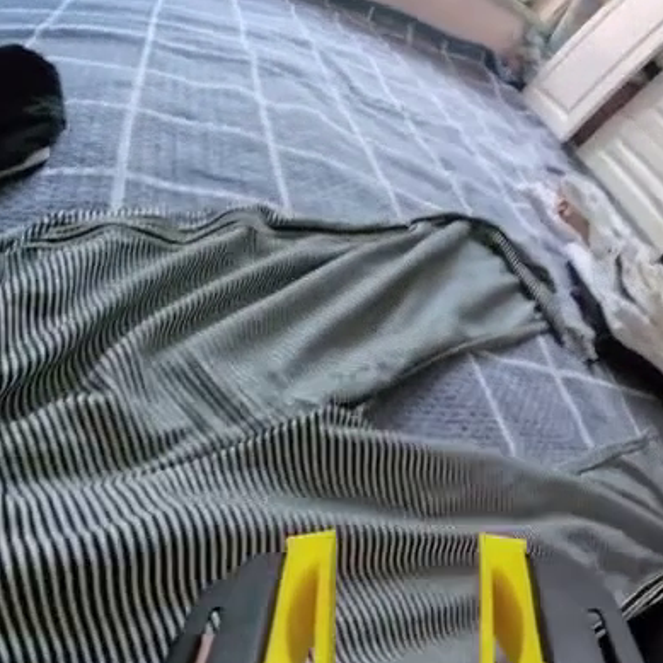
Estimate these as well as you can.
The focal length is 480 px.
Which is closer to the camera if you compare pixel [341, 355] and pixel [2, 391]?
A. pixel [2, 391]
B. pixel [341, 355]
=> A
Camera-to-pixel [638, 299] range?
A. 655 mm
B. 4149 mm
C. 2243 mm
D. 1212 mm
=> A
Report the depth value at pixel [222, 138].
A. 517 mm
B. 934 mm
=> A
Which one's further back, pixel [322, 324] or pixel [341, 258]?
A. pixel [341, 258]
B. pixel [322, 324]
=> A
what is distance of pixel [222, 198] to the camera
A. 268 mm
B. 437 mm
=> B
